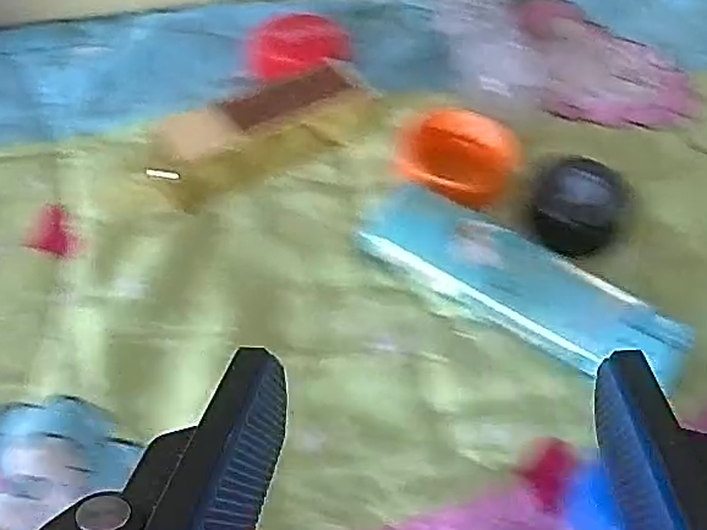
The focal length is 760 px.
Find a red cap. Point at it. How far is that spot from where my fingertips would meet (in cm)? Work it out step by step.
Where the fingertips would meet: pixel (444, 367), depth ~ 13.1 cm
Red cap: pixel (300, 42), depth ~ 23.3 cm
Forward = object depth - fingertip depth = 23.3 - 13.1 = 10.2 cm
Right of the fingertips ~ -4.6 cm
Down from the fingertips ~ -7.5 cm
Total distance = sqrt(forward**2 + right**2 + down**2) = sqrt(10.2**2 + (-4.6)**2 + (-7.5)**2) = 13.5 cm
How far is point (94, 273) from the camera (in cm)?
16.8
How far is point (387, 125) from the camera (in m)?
0.228
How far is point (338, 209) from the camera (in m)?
0.201
